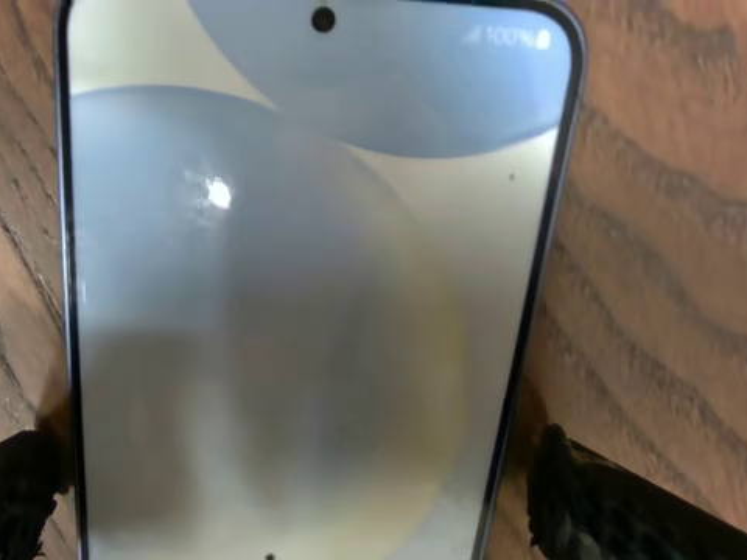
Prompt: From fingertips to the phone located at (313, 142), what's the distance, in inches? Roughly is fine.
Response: ~2 in

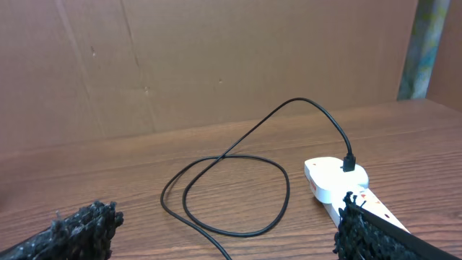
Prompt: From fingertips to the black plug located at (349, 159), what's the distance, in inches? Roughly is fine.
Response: ~10 in

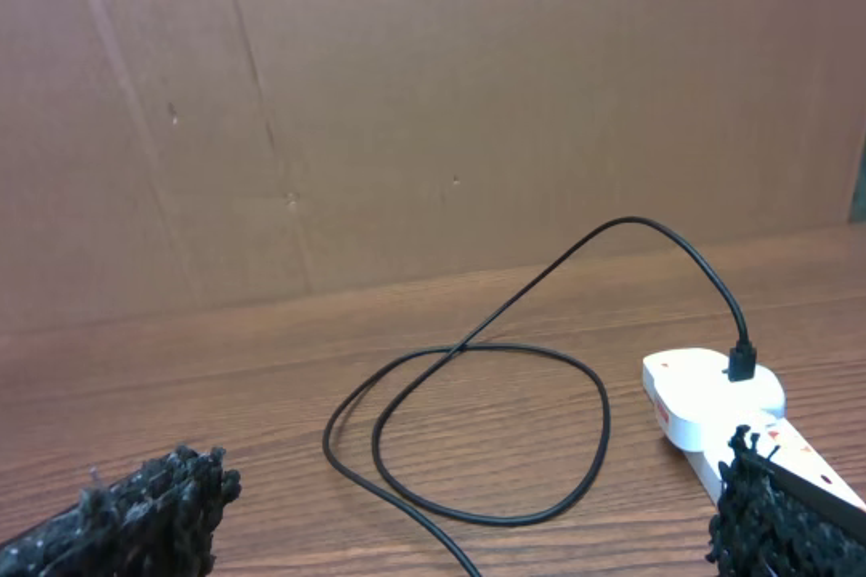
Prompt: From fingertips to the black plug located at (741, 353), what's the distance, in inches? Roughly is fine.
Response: ~10 in

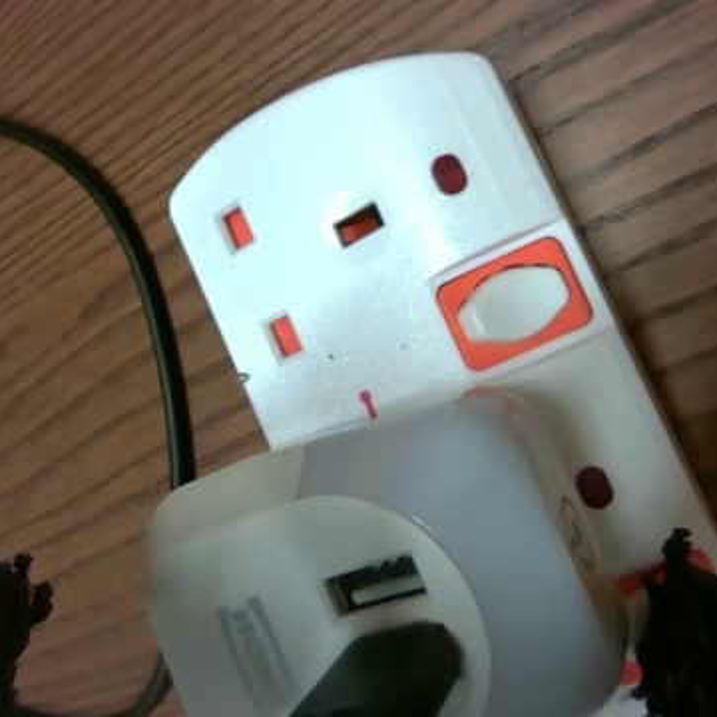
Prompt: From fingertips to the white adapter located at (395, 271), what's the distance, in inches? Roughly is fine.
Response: ~2 in

